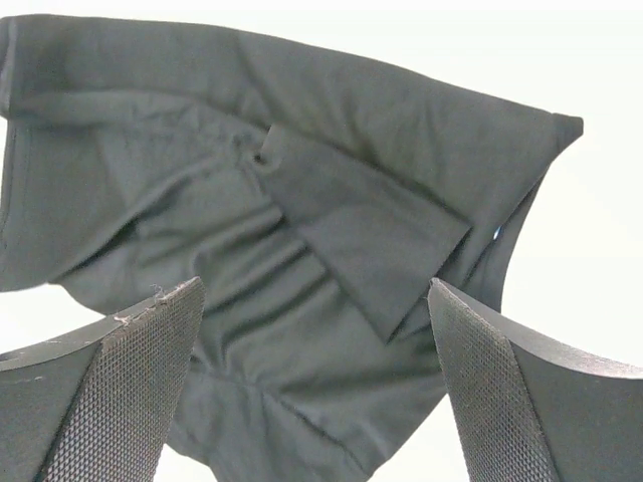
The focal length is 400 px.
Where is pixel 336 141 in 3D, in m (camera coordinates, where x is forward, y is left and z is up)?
(0.285, -0.004, 0.070)

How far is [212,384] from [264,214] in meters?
0.152

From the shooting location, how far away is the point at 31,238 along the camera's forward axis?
0.435 m

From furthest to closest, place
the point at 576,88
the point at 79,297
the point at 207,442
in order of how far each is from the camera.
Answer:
the point at 79,297 > the point at 207,442 > the point at 576,88

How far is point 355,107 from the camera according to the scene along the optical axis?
0.280m

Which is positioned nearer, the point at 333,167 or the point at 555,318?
the point at 555,318

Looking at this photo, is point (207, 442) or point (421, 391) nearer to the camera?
point (421, 391)

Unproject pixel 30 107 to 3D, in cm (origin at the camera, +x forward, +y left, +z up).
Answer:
(43.5, 33.5, 14.6)

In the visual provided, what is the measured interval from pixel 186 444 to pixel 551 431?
0.357 m

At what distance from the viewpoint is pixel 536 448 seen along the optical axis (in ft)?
0.235

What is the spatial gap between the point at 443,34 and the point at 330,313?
204 mm

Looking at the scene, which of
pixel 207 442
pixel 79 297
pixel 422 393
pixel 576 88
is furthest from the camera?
pixel 79 297

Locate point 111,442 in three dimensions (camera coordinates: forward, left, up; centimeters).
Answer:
(8.7, 4.9, -4.6)

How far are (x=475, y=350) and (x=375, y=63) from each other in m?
0.229

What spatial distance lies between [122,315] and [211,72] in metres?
0.284

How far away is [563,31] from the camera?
226 millimetres

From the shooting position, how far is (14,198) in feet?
1.503

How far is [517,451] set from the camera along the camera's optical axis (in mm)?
79

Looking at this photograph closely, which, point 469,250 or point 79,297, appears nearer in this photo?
point 469,250

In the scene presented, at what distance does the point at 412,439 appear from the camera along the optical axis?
262mm

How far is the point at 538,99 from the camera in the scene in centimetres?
23.2

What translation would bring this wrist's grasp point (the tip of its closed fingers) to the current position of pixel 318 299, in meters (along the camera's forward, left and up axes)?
(0.142, 0.003, -0.026)

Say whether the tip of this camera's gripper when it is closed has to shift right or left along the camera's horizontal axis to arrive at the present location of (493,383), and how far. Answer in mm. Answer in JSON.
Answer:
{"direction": "right", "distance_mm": 43}

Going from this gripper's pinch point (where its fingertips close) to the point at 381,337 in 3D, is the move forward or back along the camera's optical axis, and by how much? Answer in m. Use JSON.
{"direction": "forward", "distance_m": 0.121}

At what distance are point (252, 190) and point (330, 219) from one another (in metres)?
0.075

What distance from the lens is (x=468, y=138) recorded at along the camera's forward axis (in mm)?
248

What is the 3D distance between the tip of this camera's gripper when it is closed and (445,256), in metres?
0.131
